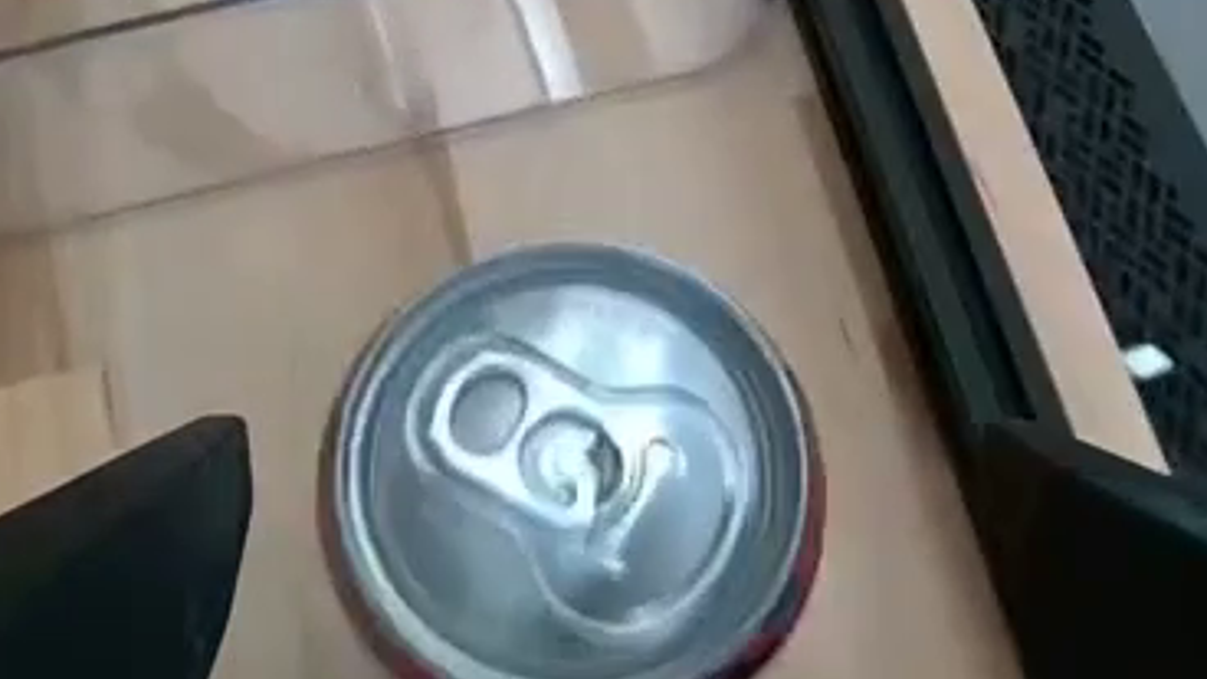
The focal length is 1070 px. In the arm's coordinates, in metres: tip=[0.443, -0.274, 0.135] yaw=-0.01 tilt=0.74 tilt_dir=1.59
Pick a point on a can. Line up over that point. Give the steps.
Can: at (575, 496)
Going straight down, the gripper lands at: (609, 489)
Error right in the image ≈ -0.004 m
Error up in the image ≈ -0.001 m
Image right, in the arm's axes = (cos(yaw), sin(yaw)) = (cos(-0.01), sin(-0.01)) = (1.000, -0.010)
Image up, in the arm's axes = (-sin(yaw), cos(yaw)) = (0.010, 1.000)
Move = error right * image right + error up * image up = -0.004 * (1.000, -0.010) + (-0.001) * (0.010, 1.000) = (-0.004, -0.001) m
Target = tip + move = (0.443, -0.274) + (-0.004, -0.001) = (0.439, -0.275) m
Length of the move = sqrt((-0.004)^2 + (-0.001)^2) = 0.004 m
Lined up to begin with (within 0.02 m)? 0.004 < 0.02, so yes
